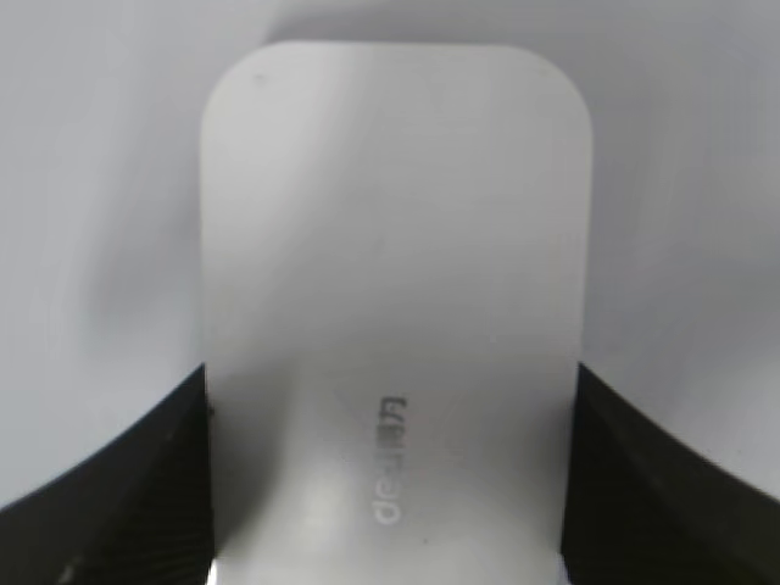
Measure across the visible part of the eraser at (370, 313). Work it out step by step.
Actual span ≈ 6.3 cm
Edges: (204, 313), (581, 313)
Span in the image = 581 − 204 = 377 px
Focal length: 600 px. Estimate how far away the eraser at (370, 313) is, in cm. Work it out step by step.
Distance = focal length × actual span ÷ span in the image = 600 × 6.3 ÷ 377 = 10.0 cm
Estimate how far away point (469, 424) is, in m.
0.10
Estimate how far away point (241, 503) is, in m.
0.10
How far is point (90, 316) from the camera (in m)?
0.13
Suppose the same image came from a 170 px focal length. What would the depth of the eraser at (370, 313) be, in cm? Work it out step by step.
Distance = focal length × actual span ÷ span in the image = 170 × 6.3 ÷ 377 = 2.8 cm
